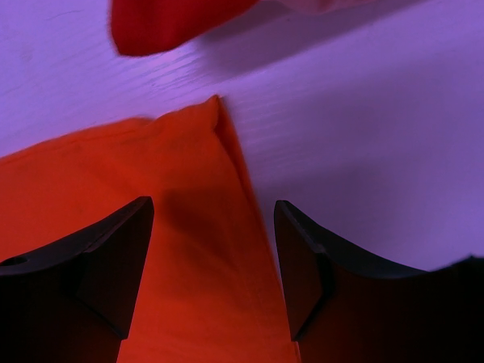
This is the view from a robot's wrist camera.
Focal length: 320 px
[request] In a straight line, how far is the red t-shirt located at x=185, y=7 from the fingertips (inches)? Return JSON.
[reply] {"result_in": 3.6}
